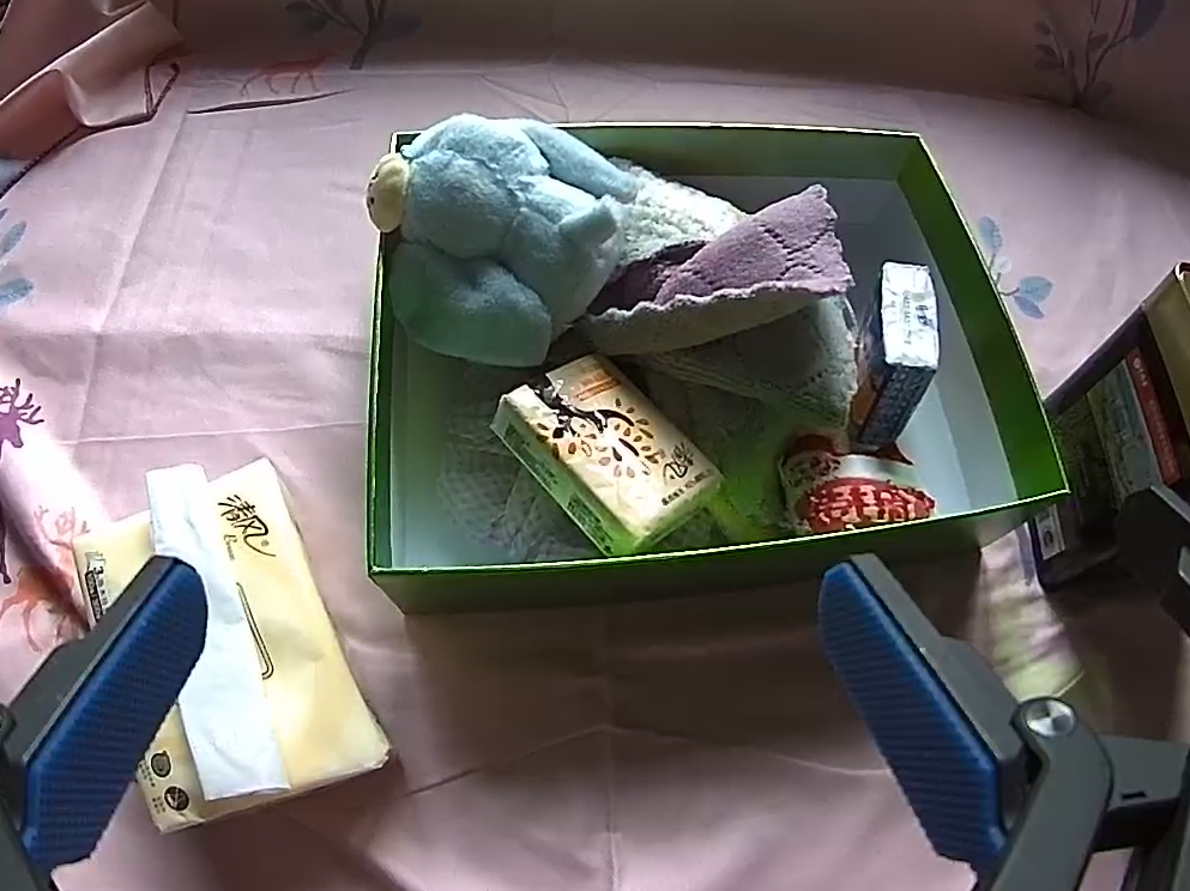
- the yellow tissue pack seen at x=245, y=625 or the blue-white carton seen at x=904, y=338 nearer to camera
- the yellow tissue pack
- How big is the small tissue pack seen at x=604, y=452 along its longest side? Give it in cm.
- 7.3 cm
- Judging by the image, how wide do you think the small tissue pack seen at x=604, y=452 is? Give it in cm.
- 5.2 cm
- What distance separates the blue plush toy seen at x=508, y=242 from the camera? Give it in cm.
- 27.3 cm
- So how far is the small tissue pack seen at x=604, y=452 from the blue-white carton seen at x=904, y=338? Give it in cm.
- 12.9 cm
